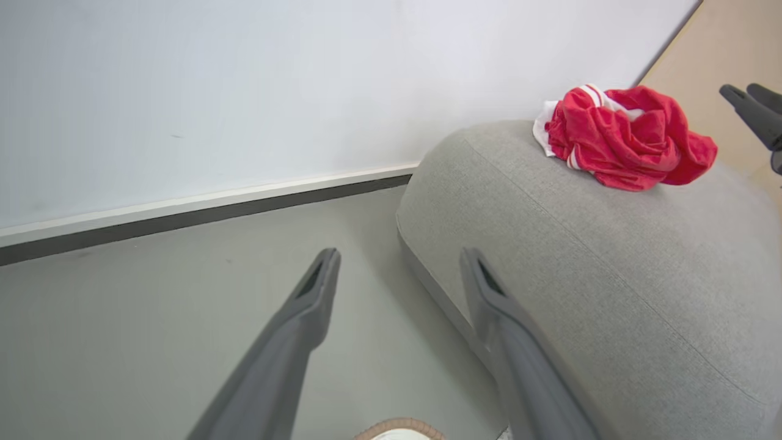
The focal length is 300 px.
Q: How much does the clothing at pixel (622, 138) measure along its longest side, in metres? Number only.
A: 0.22
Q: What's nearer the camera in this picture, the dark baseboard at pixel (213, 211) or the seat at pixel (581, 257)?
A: seat
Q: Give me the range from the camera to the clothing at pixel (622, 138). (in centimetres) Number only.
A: 40
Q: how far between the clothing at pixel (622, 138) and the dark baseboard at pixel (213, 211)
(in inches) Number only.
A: 28
